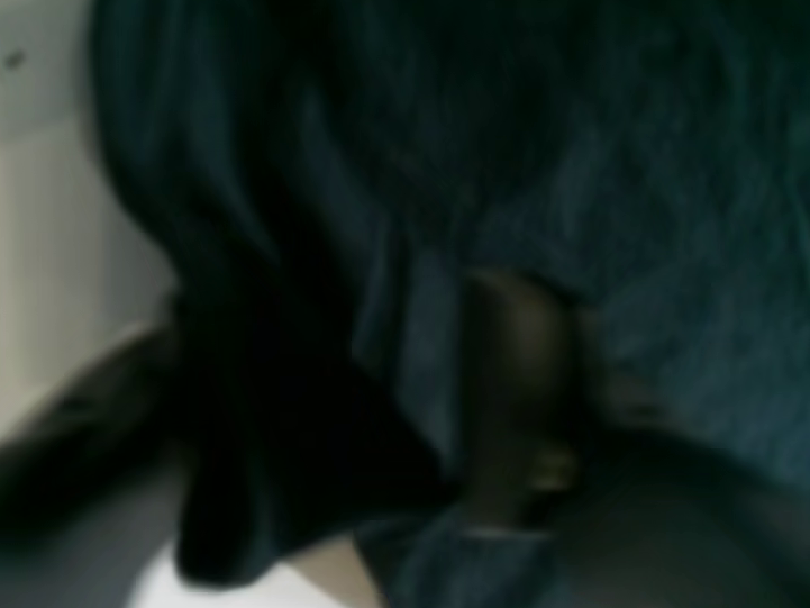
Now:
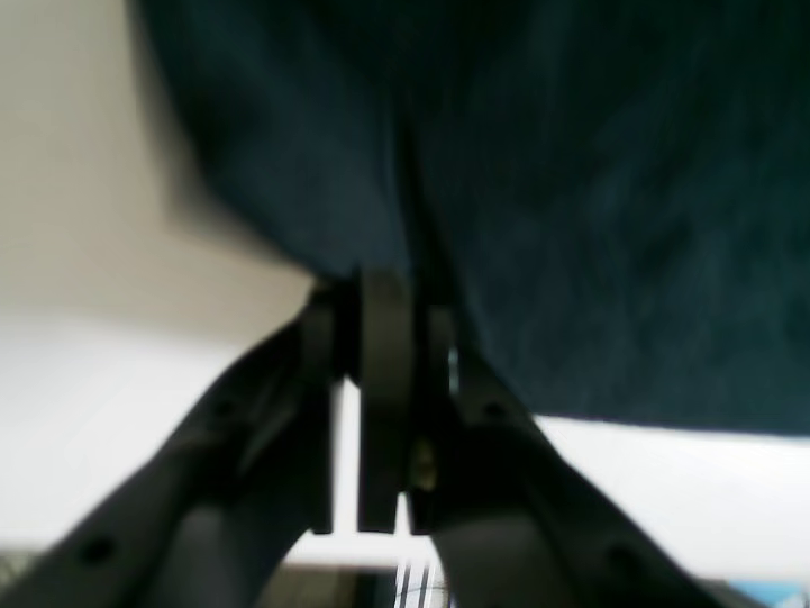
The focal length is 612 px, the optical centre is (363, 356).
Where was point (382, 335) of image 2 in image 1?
moved
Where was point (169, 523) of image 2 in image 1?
on the gripper
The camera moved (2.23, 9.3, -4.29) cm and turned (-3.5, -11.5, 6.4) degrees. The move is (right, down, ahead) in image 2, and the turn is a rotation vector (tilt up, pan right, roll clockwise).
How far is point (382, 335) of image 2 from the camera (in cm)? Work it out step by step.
Match in image 1: it moved, so can't triangulate
Depth: about 9.6 cm
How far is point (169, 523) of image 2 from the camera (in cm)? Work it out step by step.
Match in image 1: it moves with the camera, so can't triangulate
Depth: about 6.4 cm
